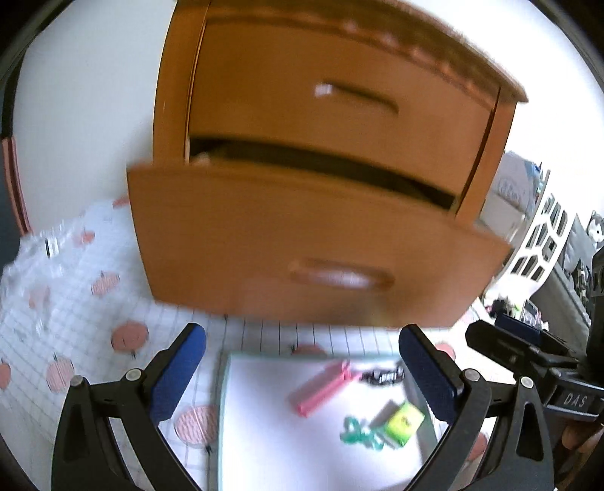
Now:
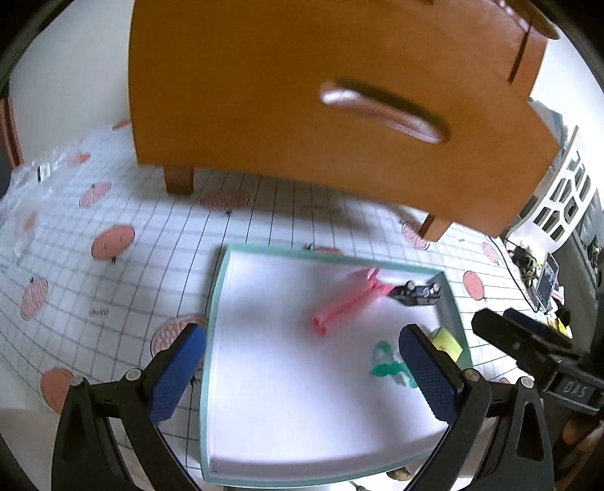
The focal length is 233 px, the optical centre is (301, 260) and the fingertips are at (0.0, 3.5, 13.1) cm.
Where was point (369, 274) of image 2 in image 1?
[343, 365]
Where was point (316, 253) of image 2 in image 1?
[299, 353]
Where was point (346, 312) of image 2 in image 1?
[323, 397]
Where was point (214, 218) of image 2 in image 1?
[215, 320]
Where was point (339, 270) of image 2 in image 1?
[318, 364]
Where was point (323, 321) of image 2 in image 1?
[305, 406]
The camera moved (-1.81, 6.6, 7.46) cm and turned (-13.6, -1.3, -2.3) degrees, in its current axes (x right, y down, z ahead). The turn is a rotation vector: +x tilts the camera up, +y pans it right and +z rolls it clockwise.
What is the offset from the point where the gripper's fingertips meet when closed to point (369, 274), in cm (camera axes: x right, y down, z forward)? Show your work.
Same point in image 1: (343, 365)
Lens distortion: too large to triangulate
Estimated depth ≈ 28.5 cm
Right of the camera ≈ 8.6 cm
Down from the camera ≈ 1.8 cm
Offset = (right, down, depth) − fingertips = (8.6, 1.8, 28.5) − (0.0, 3.5, 13.1) = (8.6, -1.7, 15.4) cm
Would closing now pinch that exact spot? no
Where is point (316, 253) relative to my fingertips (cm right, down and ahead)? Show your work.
Same point in image 1: (299, 353)
Lens distortion: too large to triangulate
Estimated depth ≈ 26.2 cm
Right of the camera = (x − centre x) × depth / focal length = (316 − 301) × 26.2 / 233 = 1.7 cm
Down from the camera = (y − centre y) × depth / focal length = (253 − 260) × 26.2 / 233 = -0.8 cm
Offset = (right, down, depth) − fingertips = (1.7, -0.8, 26.2) − (0.0, 3.5, 13.1) = (1.7, -4.3, 13.1) cm
Would closing now pinch that exact spot? no
